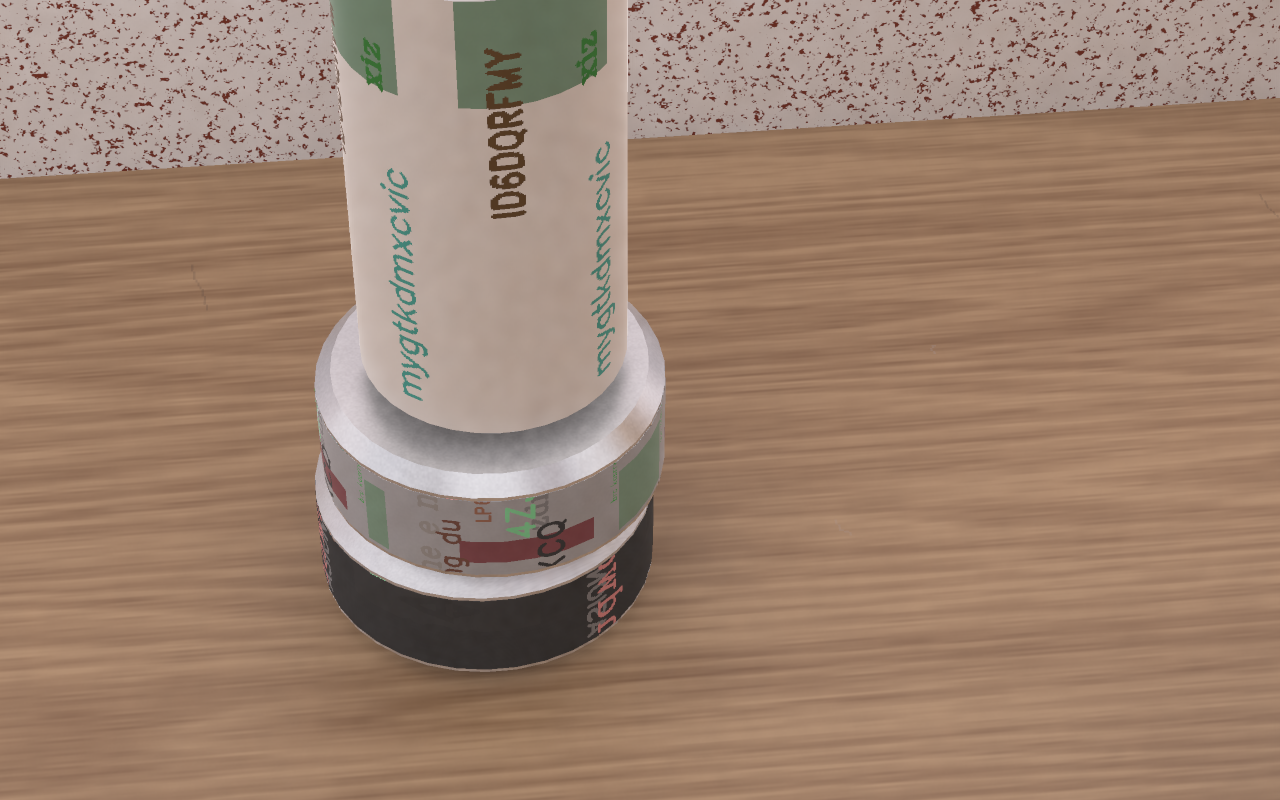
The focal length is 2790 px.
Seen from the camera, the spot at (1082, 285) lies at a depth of thirty-two inches.
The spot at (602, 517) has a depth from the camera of twenty-six inches.
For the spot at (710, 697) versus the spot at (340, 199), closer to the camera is the spot at (710, 697).
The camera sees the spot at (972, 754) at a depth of twenty-seven inches.
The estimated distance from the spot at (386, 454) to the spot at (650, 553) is four inches.
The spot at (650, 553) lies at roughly twenty-eight inches from the camera.
